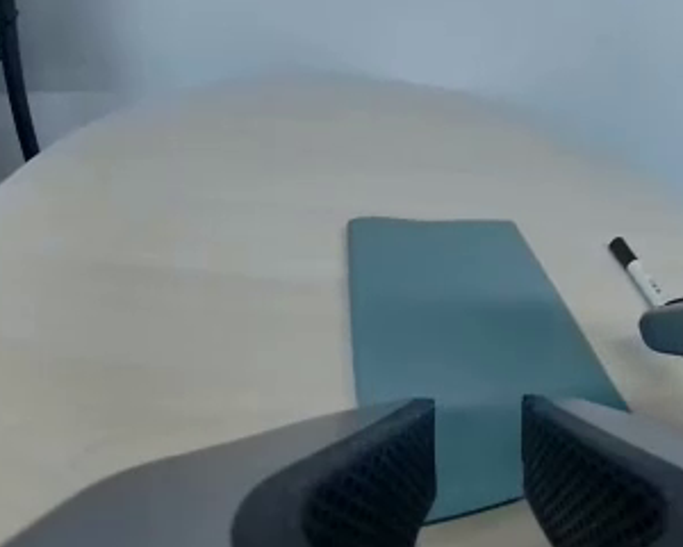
(1) Give me the direct distance from the notebook at (458, 327) to the spot at pixel (461, 238).
Solution: 3.9 inches.
(2) The notebook at (458, 327) further away than the spot at pixel (613, 162)? True or false?
Solution: False.
(3) What's the distance between the spot at pixel (274, 7) and the spot at pixel (342, 283)?
Solution: 29.1 inches.
(4) What distance separates the spot at pixel (613, 162) from the spot at pixel (354, 103)?
Solution: 19.8 inches.
